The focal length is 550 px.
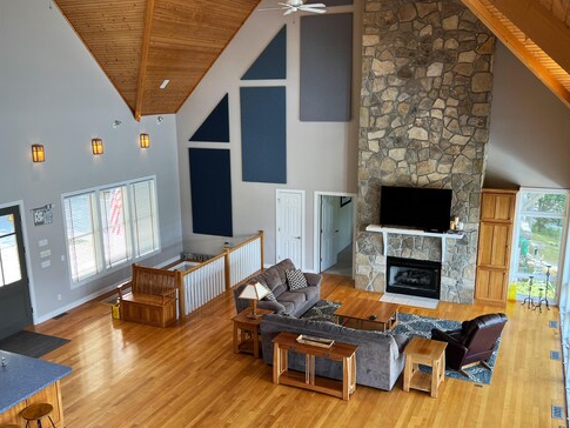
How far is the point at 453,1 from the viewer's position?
32.0ft

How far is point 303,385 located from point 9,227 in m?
5.69

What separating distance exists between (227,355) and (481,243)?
532cm

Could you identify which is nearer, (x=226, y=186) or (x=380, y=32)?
(x=380, y=32)

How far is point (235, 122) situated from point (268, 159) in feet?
3.78

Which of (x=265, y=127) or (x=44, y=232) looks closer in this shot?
(x=44, y=232)

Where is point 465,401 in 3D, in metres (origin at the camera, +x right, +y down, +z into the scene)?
(2.42, 2.51, 7.25)

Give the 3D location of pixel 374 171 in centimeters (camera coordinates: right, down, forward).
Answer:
(179, -85, 1099)

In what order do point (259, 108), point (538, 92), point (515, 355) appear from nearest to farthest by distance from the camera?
point (515, 355) → point (538, 92) → point (259, 108)

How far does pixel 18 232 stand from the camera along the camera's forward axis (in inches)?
370

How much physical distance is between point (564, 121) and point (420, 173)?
8.77 feet

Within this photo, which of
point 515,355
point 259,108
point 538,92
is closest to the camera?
point 515,355

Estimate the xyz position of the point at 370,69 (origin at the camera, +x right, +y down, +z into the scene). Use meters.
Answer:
(1.64, -2.75, 10.58)

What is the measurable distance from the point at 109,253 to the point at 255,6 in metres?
6.12

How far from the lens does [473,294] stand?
10669 mm

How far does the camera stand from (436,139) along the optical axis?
1039 cm

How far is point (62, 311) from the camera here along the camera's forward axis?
1039cm

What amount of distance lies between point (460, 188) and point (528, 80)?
2.27 m

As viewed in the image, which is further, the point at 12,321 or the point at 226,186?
the point at 226,186

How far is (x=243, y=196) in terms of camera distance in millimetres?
12859

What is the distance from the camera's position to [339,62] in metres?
11.3

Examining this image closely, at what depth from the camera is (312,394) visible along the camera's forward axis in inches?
292

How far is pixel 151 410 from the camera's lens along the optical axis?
7.05 metres
